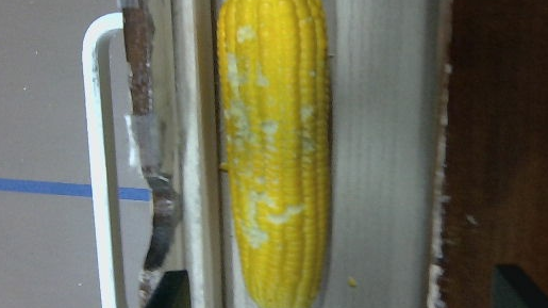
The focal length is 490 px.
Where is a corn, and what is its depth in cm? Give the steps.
Location: (270, 23)
Edge pixels: (228, 169), (329, 164)
Size in pixels = √((329 - 228)² + (169 - 164)²) = 101 px
True size ≈ 4.8 cm
Depth = focal length × true size / size in pixels = 490 × 4.8 / 101 = 23.3 cm
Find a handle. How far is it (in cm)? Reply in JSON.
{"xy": [105, 27], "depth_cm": 22.3}
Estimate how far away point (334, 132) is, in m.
0.263
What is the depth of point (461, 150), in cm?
17.4
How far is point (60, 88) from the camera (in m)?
0.379
